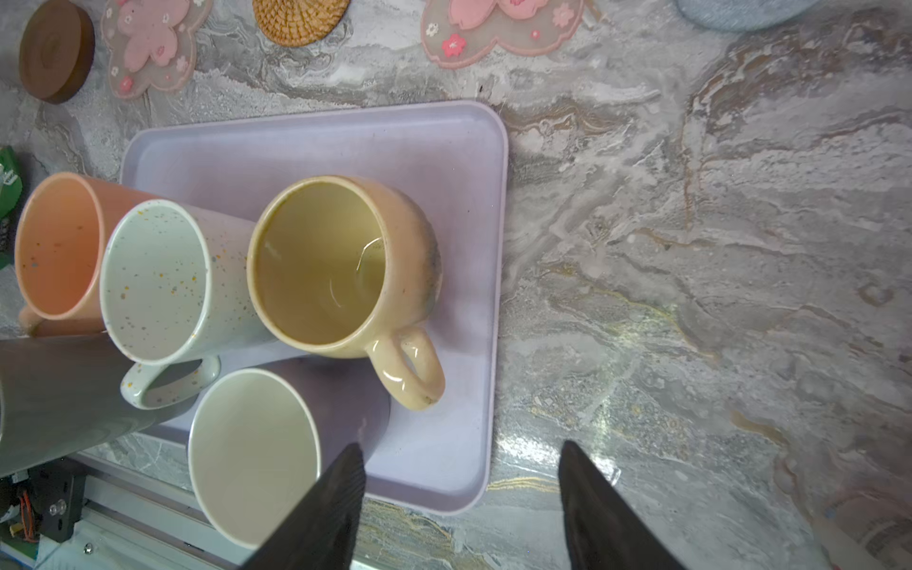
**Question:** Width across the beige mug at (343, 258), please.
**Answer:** 10.4 cm.

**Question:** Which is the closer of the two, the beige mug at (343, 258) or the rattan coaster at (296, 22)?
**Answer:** The beige mug.

